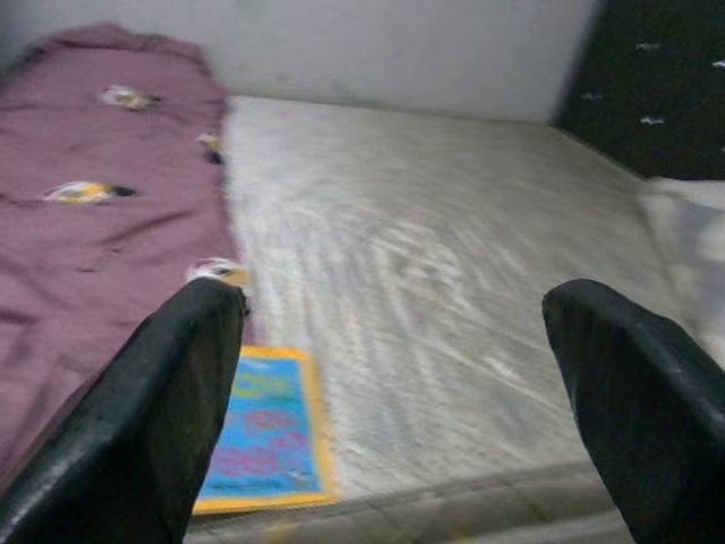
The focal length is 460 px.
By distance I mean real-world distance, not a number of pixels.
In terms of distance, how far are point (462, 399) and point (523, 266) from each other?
0.36m

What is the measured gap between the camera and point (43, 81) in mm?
1006

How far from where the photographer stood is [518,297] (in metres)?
0.73

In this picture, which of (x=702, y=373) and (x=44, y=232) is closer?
(x=702, y=373)

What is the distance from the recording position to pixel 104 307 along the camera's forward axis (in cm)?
52.5

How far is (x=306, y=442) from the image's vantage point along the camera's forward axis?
17.64 inches

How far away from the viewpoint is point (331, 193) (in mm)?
926

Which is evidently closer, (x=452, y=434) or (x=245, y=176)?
(x=452, y=434)

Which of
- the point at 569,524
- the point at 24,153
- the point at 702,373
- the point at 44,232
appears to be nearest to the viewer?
the point at 702,373

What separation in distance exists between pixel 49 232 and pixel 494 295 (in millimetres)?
646

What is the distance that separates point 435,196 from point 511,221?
0.549ft

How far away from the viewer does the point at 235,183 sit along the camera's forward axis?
890 millimetres

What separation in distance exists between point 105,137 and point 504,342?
0.83 m

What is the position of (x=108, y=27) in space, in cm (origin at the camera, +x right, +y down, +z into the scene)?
(-65.6, -61.3, 119.3)

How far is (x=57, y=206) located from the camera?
69.0 centimetres

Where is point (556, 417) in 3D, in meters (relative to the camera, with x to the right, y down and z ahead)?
(0.225, 0.176, 0.538)

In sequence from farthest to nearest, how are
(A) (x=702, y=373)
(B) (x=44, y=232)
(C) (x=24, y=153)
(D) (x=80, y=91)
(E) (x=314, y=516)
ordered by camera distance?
1. (D) (x=80, y=91)
2. (C) (x=24, y=153)
3. (B) (x=44, y=232)
4. (E) (x=314, y=516)
5. (A) (x=702, y=373)

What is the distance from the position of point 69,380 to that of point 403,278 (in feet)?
1.50

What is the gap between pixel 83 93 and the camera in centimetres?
101.7

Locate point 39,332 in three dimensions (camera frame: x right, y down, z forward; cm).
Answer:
(-31.0, 6.3, 44.4)

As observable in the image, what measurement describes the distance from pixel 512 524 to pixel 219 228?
54.5 centimetres

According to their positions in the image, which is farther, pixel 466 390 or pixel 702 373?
pixel 466 390

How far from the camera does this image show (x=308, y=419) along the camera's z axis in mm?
468
